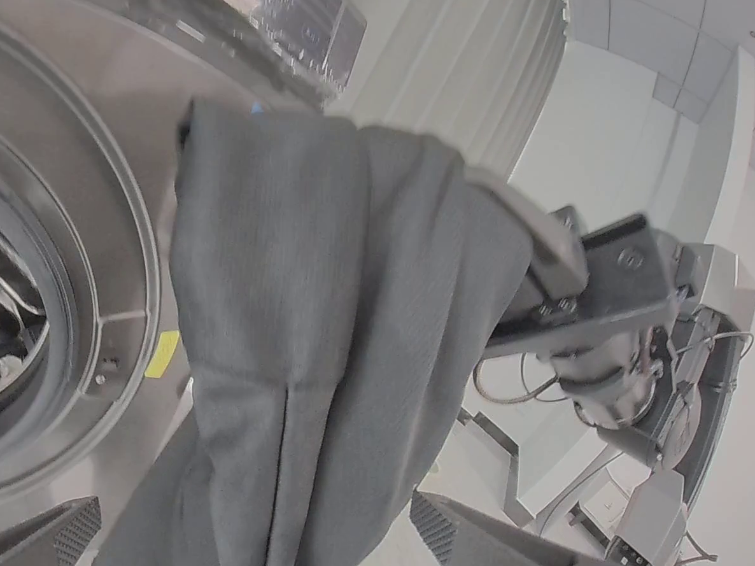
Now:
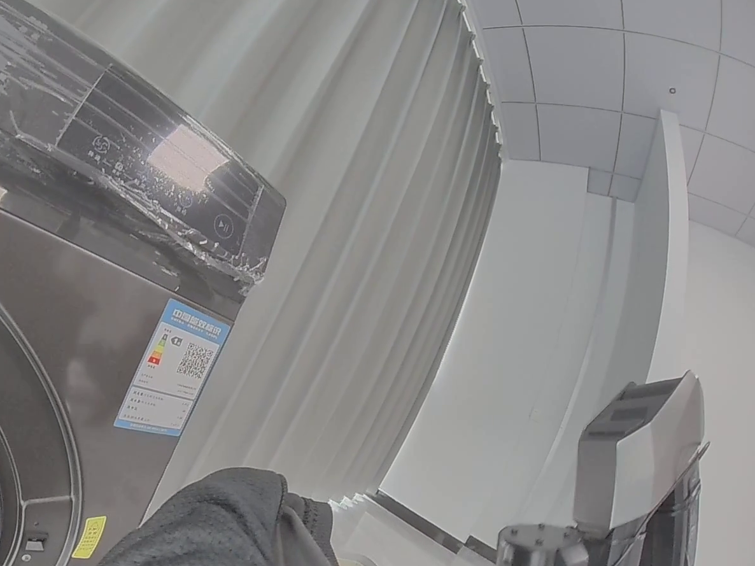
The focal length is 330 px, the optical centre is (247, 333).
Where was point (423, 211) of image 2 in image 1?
[479, 72]
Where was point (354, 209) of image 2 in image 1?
[408, 58]
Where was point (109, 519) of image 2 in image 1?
[180, 335]
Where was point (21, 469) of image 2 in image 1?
[99, 283]
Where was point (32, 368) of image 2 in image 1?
[115, 171]
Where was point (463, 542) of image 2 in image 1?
[470, 416]
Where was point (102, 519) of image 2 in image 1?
[174, 335]
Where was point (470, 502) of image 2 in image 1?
[482, 378]
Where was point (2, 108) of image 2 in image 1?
out of view
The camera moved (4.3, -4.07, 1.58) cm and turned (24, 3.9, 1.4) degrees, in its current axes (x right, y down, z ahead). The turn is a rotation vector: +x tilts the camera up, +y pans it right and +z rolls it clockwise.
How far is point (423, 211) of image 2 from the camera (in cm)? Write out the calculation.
Match in image 1: (479, 72)
Lens distortion: too large to triangulate
Depth by eye: about 133.7 cm
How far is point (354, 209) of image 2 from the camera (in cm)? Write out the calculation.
Match in image 1: (408, 58)
Lens distortion: too large to triangulate
Depth by eye: about 100.3 cm
